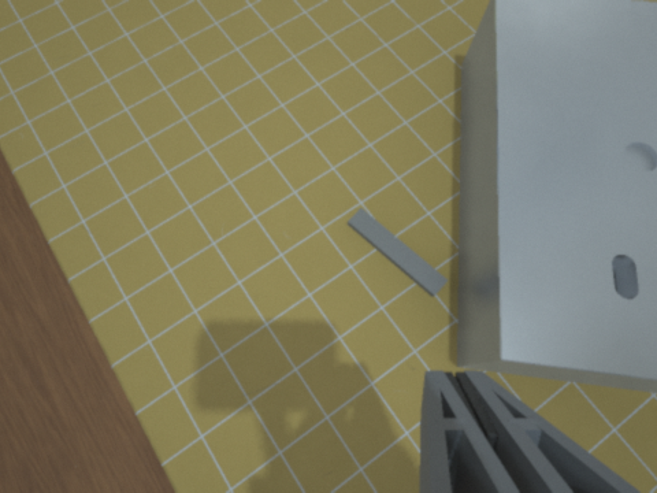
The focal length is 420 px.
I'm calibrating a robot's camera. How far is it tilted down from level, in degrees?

71

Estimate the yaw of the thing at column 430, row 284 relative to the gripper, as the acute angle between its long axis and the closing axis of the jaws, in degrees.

44

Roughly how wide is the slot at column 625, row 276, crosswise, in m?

0.010

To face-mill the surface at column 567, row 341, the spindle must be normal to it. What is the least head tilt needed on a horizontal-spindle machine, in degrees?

90

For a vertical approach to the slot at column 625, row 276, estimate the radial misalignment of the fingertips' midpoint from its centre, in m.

0.112

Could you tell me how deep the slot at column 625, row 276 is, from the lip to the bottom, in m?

0.013

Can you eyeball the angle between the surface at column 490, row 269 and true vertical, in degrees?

0

